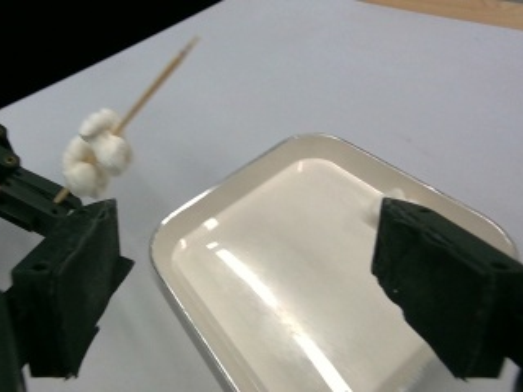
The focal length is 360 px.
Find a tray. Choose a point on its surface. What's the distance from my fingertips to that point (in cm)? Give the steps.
Where the fingertips would meet: pixel (243, 216), depth ≈ 11.2 cm
Tray: pixel (296, 325), depth ≈ 17.9 cm
Ahead = object depth - fingertip depth = 17.9 - 11.2 = 6.7 cm
Right of the fingertips ≈ 3.2 cm
Down from the fingertips ≈ 5.9 cm
Straight-line distance = √(ahead² + right² + down²) = √(6.7² + 3.2² + 5.9²) = 9.5 cm
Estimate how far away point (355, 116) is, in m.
0.281
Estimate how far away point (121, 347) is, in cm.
19.6
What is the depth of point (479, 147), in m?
0.231
